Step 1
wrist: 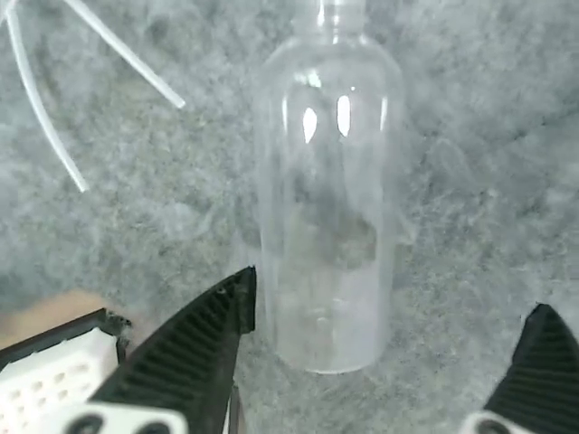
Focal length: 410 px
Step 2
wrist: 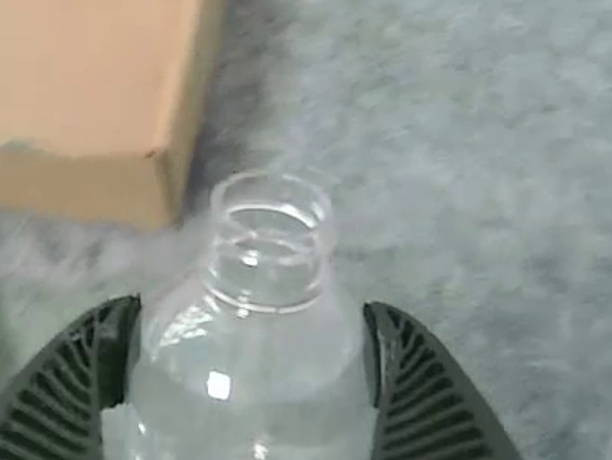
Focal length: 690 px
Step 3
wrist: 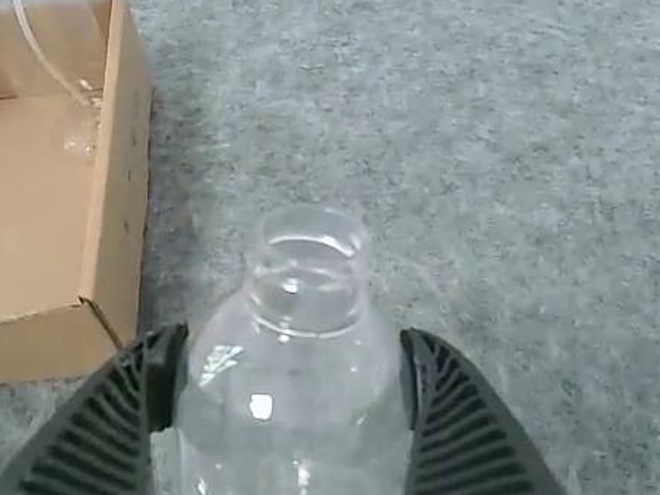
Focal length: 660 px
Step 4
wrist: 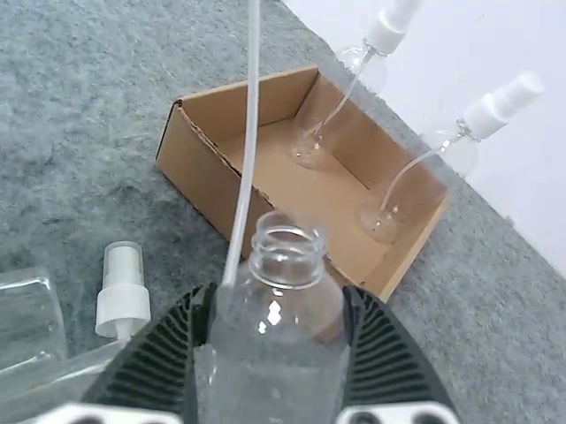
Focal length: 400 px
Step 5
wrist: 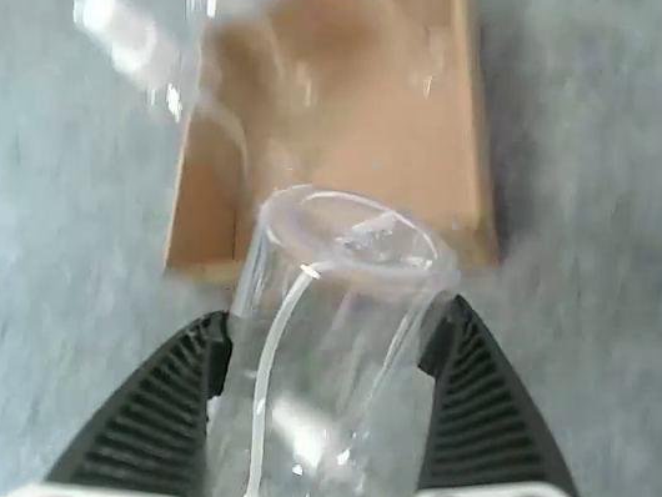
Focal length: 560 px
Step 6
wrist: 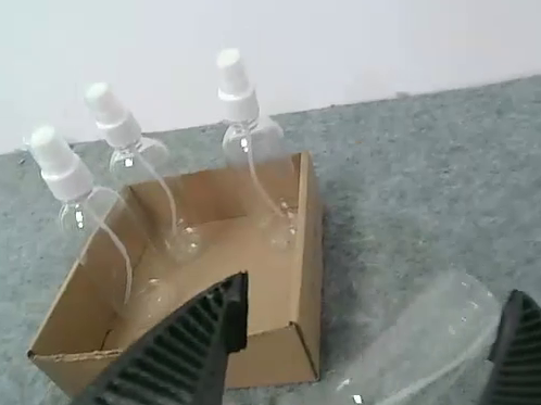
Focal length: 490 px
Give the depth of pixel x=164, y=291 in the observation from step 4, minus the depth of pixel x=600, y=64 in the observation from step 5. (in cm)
-4.1 cm
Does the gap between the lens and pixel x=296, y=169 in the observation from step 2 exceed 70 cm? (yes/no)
no
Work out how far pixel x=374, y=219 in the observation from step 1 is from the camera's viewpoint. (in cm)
15.2 cm
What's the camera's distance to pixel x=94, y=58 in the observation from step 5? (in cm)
49.1 cm
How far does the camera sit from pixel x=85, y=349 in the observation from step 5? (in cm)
36.6 cm
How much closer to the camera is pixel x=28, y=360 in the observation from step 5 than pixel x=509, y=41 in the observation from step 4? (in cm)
5.9 cm
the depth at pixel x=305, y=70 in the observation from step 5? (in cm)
36.3 cm
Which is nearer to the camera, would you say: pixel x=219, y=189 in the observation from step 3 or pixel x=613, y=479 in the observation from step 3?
pixel x=613, y=479 in the observation from step 3
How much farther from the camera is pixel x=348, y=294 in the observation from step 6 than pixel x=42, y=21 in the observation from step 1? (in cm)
24.5 cm
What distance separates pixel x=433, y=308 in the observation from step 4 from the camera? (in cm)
38.4 cm
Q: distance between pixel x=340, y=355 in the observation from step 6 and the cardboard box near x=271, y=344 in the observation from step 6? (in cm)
5.9 cm
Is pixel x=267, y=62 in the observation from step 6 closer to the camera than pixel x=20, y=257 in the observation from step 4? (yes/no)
no
